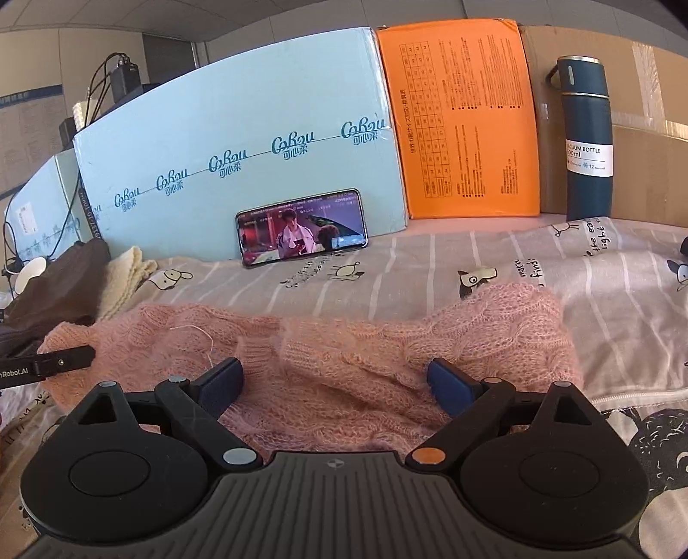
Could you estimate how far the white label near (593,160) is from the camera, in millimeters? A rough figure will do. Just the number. 251
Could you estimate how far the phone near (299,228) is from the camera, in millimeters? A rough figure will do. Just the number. 384
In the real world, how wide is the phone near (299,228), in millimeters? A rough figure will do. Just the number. 71
